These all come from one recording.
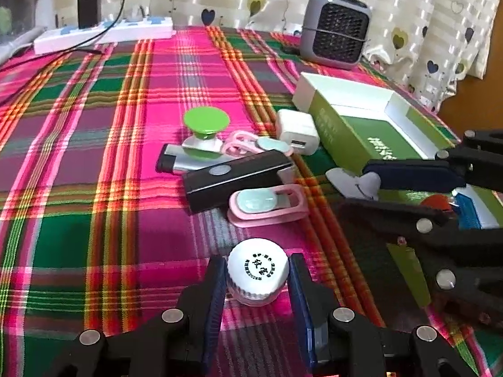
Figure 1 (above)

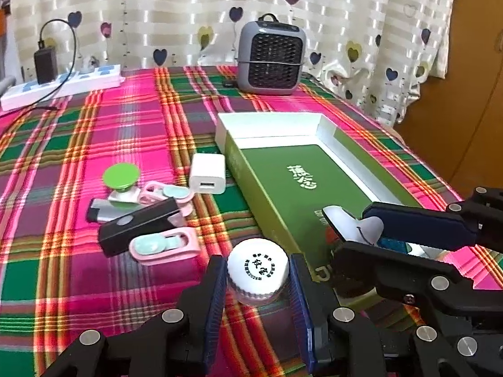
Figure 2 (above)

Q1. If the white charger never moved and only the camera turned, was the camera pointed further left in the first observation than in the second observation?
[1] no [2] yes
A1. [2] yes

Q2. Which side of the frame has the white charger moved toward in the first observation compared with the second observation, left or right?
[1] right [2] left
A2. [1] right

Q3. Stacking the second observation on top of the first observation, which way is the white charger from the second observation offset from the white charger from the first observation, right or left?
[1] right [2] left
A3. [2] left

